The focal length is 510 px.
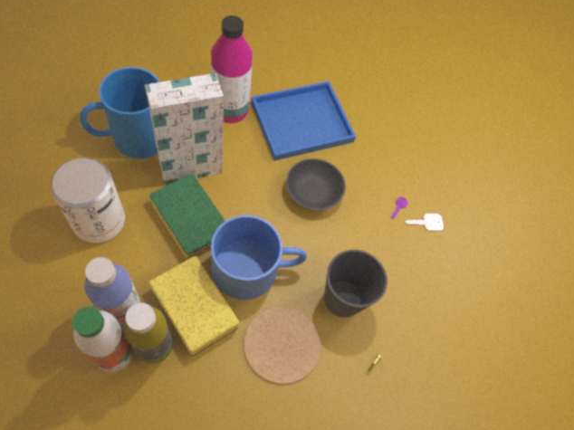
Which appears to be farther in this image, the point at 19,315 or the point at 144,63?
the point at 144,63

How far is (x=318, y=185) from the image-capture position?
79.8 cm

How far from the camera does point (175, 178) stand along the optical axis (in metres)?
0.763

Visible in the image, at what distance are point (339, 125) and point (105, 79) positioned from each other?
0.371 m

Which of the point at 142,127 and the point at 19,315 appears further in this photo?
the point at 142,127

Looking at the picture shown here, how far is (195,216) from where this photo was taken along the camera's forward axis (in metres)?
0.724

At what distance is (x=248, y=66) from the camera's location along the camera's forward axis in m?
0.746

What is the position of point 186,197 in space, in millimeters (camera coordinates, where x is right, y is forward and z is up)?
(-146, 736, 25)

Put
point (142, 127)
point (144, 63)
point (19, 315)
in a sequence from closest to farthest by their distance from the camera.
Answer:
point (19, 315) < point (142, 127) < point (144, 63)

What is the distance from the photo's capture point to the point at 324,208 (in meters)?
0.754

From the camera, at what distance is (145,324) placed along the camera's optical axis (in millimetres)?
542

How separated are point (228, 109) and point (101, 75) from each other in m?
0.232

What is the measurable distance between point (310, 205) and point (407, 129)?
9.26 inches

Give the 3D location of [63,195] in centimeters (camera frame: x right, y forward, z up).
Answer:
(-27.4, 62.3, 2.4)

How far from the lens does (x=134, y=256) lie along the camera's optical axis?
0.712 m

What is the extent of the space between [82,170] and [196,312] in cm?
23.1

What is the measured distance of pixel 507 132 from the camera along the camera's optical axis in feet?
2.945

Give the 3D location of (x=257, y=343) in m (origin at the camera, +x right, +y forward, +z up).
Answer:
(-0.039, 0.671, -0.170)

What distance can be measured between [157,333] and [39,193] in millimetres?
322

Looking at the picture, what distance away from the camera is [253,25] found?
949mm

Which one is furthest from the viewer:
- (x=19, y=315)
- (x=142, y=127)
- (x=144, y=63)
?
(x=144, y=63)

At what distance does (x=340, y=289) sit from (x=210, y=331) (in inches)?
7.63
